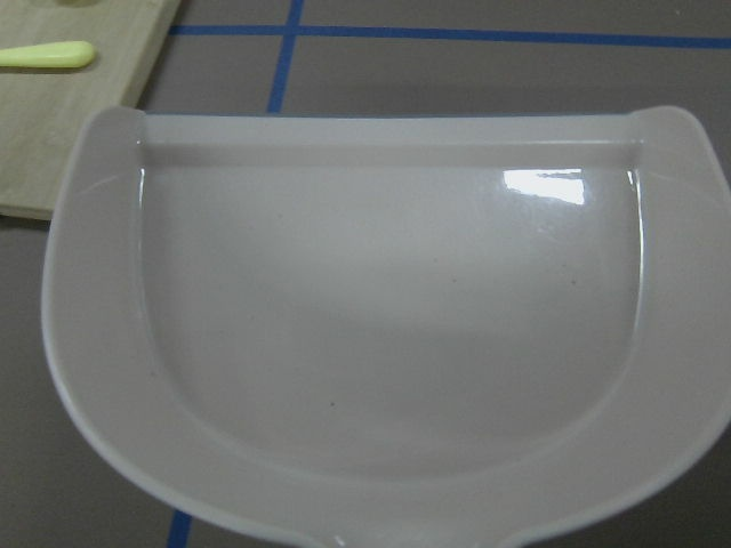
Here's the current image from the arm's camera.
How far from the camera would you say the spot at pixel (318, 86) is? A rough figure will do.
379mm or so.

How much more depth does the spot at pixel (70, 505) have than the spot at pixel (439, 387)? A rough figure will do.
Something like 71mm.

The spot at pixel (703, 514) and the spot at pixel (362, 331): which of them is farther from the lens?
Probably the spot at pixel (703, 514).

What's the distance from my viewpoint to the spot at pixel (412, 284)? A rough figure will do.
227mm from the camera.

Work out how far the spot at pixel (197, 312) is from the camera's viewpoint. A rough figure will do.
227mm from the camera.

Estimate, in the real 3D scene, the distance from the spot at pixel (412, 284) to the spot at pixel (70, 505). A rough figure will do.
Roughly 221mm in a straight line.

